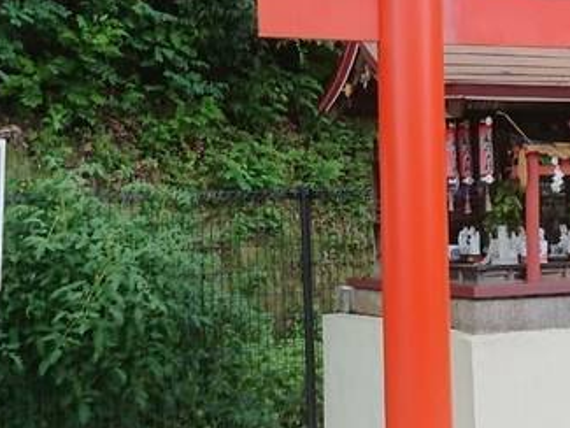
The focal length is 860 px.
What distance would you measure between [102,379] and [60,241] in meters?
0.87

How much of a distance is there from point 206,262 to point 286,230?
246cm

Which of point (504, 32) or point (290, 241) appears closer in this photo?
point (504, 32)

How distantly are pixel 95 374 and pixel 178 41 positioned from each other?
14.6ft

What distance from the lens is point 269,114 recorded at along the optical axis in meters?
9.38

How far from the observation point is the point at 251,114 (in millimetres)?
9318

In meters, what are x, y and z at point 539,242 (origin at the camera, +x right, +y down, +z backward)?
(1.33, 0.15, -4.43)

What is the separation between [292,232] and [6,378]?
383 cm

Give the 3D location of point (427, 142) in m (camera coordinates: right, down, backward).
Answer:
(0.57, -0.28, -3.39)

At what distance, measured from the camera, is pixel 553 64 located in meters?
5.05

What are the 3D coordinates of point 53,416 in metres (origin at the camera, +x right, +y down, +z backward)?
(-1.37, 1.21, -5.42)

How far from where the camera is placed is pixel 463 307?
4.36m

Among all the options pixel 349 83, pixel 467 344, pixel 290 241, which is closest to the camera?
pixel 467 344

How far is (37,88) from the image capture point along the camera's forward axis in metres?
8.37

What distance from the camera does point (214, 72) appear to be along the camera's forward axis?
9.30m

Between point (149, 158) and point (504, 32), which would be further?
point (149, 158)

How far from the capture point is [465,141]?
481 cm

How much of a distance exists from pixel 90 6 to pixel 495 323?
5.78 metres

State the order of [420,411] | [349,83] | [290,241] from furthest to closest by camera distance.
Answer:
[290,241], [349,83], [420,411]

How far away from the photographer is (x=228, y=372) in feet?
19.6

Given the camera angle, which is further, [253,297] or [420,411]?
[253,297]

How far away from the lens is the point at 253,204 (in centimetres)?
842

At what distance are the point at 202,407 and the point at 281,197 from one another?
1.48m
